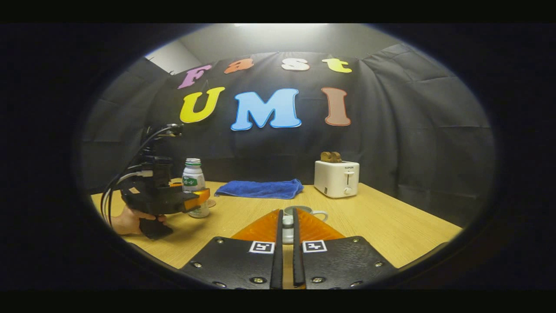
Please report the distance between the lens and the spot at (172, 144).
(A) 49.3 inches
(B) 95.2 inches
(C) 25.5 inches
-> (C)
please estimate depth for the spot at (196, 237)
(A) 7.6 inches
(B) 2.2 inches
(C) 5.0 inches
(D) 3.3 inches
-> (A)
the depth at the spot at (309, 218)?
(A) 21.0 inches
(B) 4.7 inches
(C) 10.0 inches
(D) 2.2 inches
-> (B)
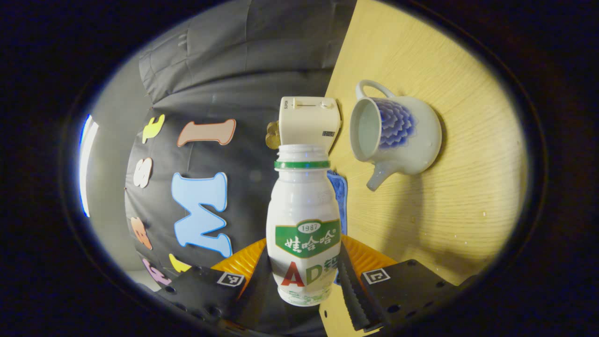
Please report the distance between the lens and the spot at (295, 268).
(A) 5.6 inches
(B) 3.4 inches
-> (B)
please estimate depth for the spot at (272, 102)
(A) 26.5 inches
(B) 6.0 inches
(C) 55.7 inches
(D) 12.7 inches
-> (A)
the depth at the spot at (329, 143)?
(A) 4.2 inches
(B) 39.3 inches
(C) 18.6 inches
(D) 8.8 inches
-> (C)
